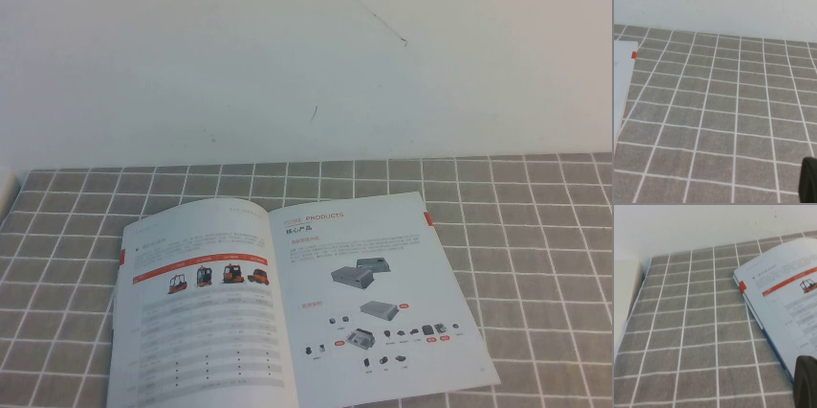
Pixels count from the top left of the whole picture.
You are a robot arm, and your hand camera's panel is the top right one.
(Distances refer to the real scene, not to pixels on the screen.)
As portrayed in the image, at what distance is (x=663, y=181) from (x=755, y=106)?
18.2 centimetres

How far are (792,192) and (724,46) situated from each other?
13.33 inches

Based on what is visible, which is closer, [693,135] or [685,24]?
[693,135]

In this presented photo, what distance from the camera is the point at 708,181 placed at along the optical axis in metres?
0.283

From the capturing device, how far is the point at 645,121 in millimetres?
349

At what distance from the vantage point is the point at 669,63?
1.535ft

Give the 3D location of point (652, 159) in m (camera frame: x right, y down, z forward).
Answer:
(-0.074, 0.068, 0.301)

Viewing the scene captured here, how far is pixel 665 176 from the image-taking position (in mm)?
285

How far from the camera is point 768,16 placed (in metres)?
0.540

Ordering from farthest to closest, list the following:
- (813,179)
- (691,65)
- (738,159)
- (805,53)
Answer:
(805,53) → (691,65) → (738,159) → (813,179)

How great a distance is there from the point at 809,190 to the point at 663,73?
37.5 centimetres

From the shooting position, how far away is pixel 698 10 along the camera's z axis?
0.538 metres

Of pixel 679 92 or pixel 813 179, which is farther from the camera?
pixel 679 92

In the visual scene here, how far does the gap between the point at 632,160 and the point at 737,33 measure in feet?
1.236

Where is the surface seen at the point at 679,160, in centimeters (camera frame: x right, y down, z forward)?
(-4.3, 7.0, 30.2)

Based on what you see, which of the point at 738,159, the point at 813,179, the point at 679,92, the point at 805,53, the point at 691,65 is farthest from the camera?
the point at 805,53

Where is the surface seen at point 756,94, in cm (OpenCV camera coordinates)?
(6.6, -1.1, 41.6)

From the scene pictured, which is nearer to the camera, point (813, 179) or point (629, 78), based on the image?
point (813, 179)

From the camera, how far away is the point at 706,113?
1.215ft

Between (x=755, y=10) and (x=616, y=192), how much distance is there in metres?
0.429

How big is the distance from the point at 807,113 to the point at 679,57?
9.87 inches

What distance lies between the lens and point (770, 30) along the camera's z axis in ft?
1.841

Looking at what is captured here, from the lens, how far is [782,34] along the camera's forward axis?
0.566 metres
